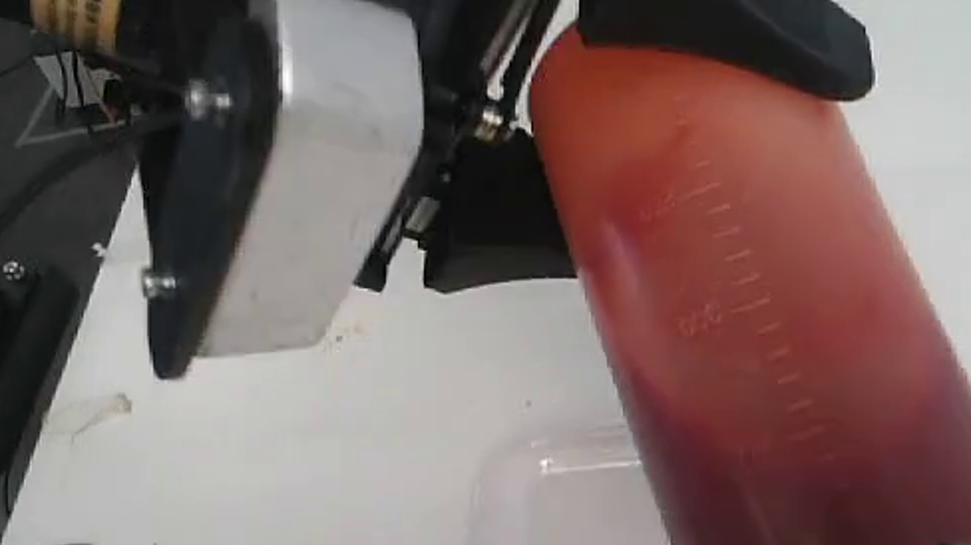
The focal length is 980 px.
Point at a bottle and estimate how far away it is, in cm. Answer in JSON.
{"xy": [814, 440], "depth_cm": 14.3}
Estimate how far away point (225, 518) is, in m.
0.40
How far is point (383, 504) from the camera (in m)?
0.39
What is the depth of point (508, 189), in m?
0.21
